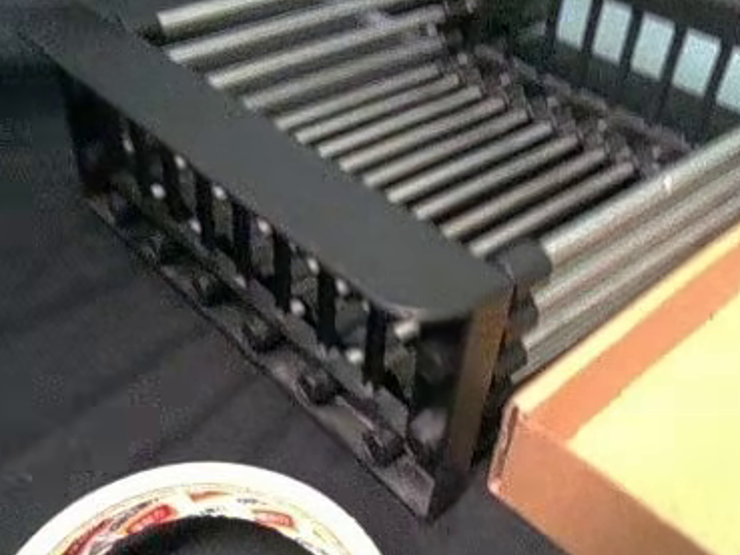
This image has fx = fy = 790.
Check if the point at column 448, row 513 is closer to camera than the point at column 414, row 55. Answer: Yes.
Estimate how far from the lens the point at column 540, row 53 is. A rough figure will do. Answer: Depth: 426 mm.
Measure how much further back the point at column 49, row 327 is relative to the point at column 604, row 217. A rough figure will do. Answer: Close to 67 mm.
